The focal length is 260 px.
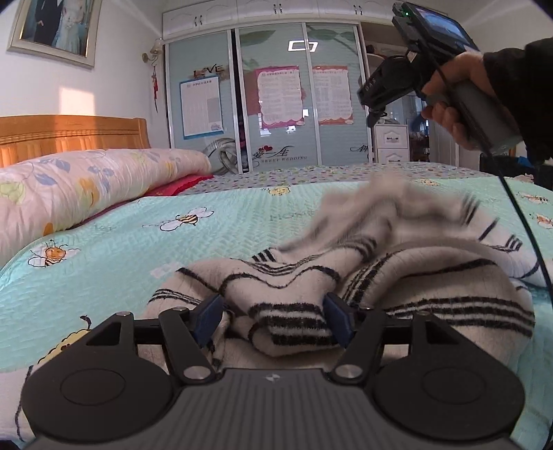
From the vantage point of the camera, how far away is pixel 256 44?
2.052m

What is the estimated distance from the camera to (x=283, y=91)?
222.2cm

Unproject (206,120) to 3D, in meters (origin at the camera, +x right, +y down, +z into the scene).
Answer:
(-0.655, -1.133, 2.335)

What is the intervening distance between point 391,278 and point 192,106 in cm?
267.3

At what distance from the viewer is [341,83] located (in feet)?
7.134

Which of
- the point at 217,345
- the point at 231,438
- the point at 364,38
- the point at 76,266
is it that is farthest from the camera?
the point at 364,38

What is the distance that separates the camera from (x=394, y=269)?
5.45 inches

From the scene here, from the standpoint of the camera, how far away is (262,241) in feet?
1.409

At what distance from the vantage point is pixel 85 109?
1.132 m

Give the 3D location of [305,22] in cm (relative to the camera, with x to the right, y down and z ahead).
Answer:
(34.2, -215.5, 193.2)

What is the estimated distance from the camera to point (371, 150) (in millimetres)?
2380

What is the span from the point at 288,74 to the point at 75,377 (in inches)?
104.80

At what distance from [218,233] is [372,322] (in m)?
0.427

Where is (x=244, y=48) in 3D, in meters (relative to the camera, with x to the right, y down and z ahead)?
(-0.281, -1.856, 2.072)

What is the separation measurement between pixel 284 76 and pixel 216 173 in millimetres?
1203

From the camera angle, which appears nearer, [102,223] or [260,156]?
[102,223]

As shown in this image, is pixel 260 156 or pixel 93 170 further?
pixel 260 156

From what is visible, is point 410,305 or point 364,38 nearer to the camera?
point 410,305

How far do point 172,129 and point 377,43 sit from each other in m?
2.552

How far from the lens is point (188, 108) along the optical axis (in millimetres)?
2293

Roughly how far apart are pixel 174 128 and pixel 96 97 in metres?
1.176

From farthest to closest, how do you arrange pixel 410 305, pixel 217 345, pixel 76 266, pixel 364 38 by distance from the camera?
1. pixel 364 38
2. pixel 76 266
3. pixel 217 345
4. pixel 410 305

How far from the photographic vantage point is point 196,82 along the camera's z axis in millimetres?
2198
